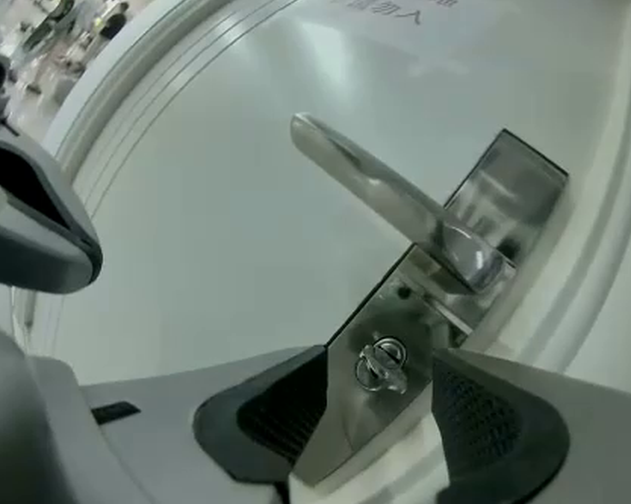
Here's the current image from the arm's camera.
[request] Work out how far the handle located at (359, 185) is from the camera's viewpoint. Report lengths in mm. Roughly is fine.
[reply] 105 millimetres
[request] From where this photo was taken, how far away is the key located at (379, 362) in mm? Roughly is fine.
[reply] 135 millimetres
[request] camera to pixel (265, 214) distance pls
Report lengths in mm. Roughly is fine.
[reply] 201 millimetres
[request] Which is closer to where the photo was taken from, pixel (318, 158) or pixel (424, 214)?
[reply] pixel (424, 214)
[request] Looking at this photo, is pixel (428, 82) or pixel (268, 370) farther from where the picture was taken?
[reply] pixel (428, 82)
